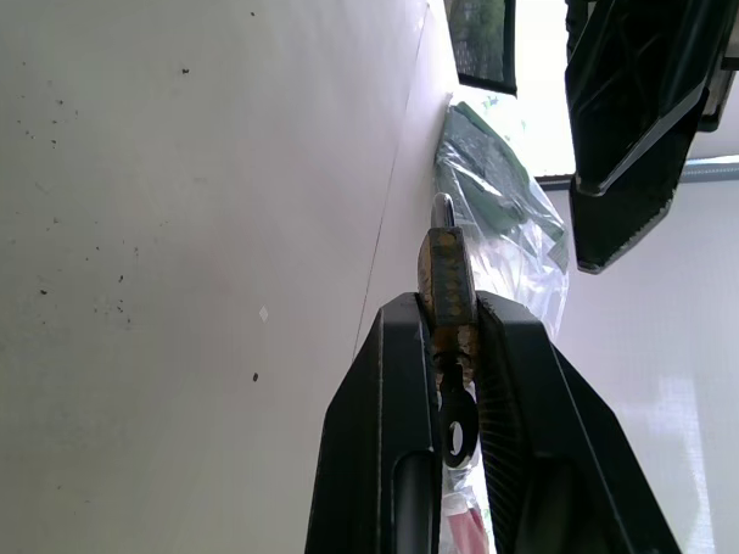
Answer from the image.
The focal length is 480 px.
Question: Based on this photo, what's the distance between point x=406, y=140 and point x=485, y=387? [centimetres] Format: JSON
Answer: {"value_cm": 36.8}

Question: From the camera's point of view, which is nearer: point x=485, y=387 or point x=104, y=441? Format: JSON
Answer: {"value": "point x=485, y=387"}

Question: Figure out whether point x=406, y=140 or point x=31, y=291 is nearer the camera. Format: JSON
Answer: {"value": "point x=31, y=291"}

